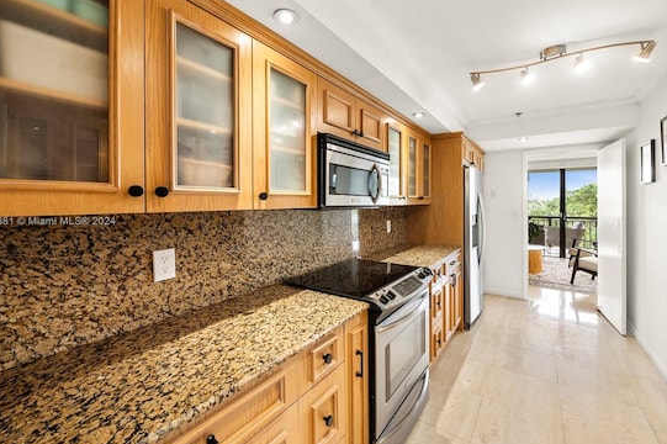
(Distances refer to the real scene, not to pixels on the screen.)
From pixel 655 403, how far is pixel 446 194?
2294mm

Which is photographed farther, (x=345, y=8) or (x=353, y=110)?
(x=353, y=110)

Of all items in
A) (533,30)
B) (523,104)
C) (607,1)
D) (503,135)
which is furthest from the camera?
(503,135)

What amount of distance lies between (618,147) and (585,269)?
197 centimetres

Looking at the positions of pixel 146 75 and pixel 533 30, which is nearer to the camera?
pixel 146 75

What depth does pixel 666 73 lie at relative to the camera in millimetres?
2259

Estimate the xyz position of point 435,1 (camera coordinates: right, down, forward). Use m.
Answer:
(0.54, -1.14, 1.56)

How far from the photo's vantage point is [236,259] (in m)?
1.64

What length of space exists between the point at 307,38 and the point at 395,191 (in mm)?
1392

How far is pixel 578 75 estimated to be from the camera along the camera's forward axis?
239 centimetres

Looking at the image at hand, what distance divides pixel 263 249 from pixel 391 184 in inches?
47.9

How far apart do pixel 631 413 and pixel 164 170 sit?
3.08 meters

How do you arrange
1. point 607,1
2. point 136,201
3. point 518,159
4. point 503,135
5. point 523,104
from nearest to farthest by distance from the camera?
point 136,201 → point 607,1 → point 523,104 → point 503,135 → point 518,159

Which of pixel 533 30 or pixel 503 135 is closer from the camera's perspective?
pixel 533 30

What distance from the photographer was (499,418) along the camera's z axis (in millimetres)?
1974

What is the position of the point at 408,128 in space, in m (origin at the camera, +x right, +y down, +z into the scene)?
(0.72, -0.88, 2.85)

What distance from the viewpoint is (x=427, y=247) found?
3.30 metres

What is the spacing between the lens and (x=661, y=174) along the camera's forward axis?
2350mm

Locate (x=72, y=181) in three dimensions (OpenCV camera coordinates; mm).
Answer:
(-690, -107, 867)

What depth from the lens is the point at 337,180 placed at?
1.79 metres

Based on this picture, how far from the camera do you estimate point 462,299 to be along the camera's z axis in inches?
131

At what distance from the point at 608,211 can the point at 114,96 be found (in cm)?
459

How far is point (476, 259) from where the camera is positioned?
344 cm
